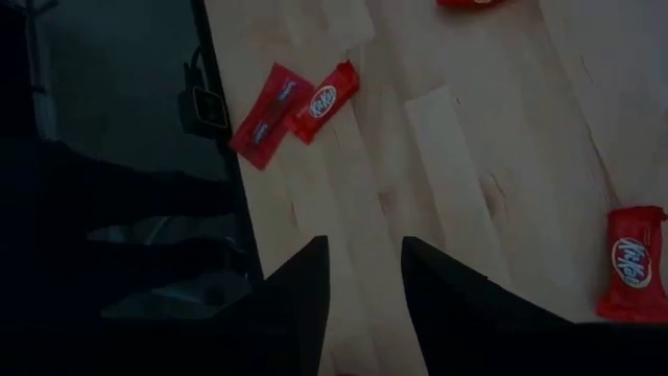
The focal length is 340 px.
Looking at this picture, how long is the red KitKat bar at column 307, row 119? 0.091 m
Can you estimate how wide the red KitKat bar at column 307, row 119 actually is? 0.031 m
